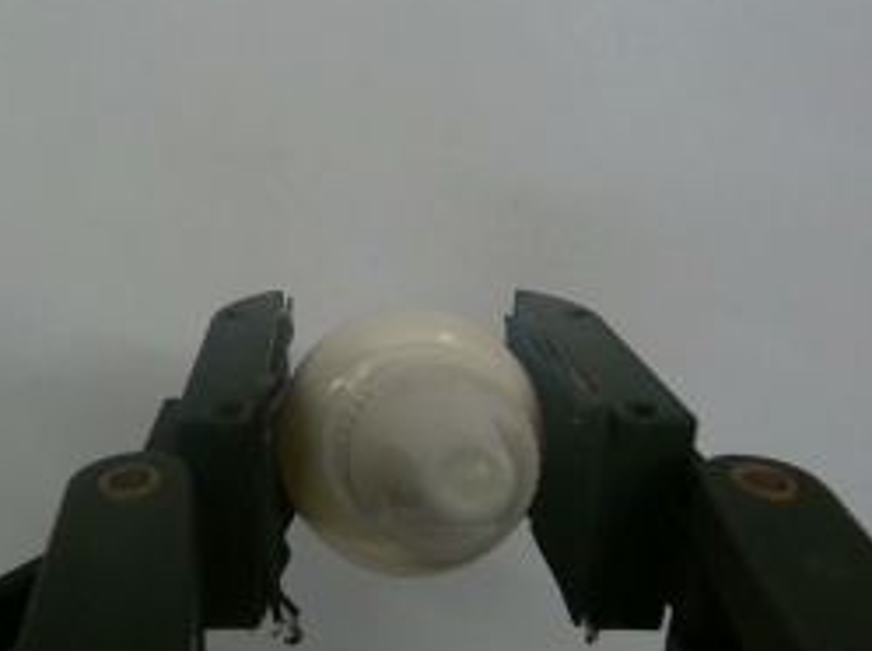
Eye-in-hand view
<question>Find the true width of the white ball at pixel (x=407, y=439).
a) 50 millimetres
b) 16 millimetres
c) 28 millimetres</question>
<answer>c</answer>
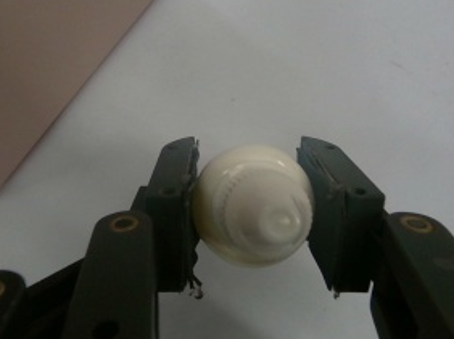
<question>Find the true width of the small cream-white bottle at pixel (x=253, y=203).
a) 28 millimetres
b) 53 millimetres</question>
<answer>a</answer>
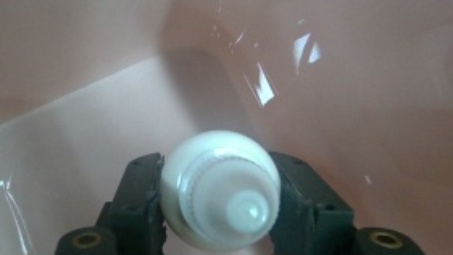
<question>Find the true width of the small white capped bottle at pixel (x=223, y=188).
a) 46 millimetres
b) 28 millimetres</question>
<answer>b</answer>
